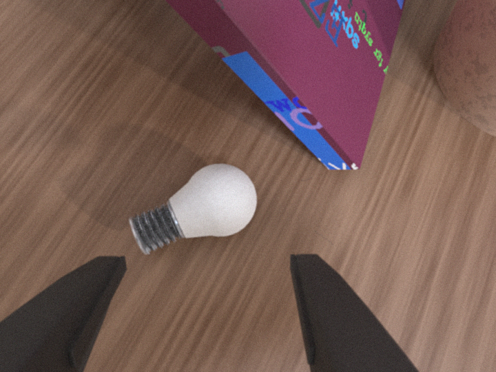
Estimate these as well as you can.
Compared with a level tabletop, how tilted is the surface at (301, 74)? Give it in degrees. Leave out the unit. 48
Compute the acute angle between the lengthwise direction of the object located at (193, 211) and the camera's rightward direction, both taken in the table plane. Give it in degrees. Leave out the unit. 25
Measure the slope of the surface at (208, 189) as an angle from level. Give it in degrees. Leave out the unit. 15
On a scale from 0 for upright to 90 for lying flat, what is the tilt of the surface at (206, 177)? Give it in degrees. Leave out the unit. 60
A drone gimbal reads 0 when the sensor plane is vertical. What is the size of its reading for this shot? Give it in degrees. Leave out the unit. 72
